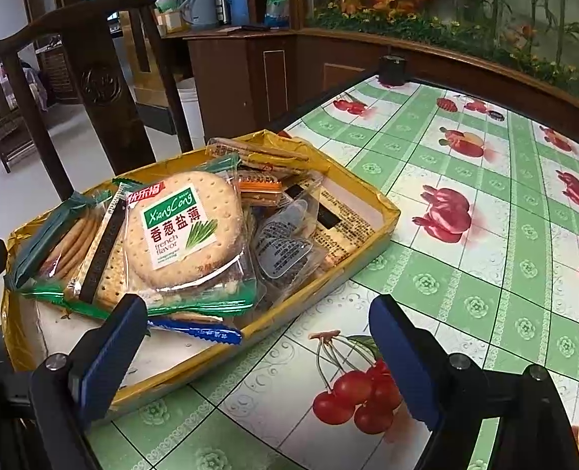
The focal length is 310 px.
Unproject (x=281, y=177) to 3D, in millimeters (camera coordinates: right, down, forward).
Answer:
(-6, -51, 275)

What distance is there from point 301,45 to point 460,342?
4.586 feet

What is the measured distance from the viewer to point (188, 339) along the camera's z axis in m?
0.194

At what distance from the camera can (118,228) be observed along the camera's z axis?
0.585 feet

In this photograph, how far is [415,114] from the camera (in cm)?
45.0

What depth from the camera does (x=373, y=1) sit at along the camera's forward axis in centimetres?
97.9

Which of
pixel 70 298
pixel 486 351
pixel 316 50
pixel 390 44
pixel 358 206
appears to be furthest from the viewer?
pixel 316 50

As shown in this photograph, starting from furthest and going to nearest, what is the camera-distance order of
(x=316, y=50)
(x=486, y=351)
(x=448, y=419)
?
(x=316, y=50)
(x=486, y=351)
(x=448, y=419)

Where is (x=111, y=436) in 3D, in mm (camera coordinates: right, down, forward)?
(-106, 131, 141)

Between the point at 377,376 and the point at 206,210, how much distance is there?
146 mm

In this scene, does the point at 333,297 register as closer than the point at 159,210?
No

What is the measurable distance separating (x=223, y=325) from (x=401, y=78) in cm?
59.4

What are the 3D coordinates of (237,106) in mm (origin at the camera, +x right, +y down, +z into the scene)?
(-258, -651, 1466)

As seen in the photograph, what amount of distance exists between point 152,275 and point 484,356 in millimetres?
222

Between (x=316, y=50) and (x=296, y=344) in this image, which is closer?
(x=296, y=344)

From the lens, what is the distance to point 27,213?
1.395 m

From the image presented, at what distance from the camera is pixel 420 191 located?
30.8 centimetres

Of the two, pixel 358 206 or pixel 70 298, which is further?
pixel 358 206

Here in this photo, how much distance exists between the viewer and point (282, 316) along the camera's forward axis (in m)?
0.176

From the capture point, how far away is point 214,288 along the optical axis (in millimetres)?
147

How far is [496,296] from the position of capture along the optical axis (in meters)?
0.213

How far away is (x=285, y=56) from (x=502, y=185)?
4.104 ft

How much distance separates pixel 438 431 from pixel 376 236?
16.4 cm
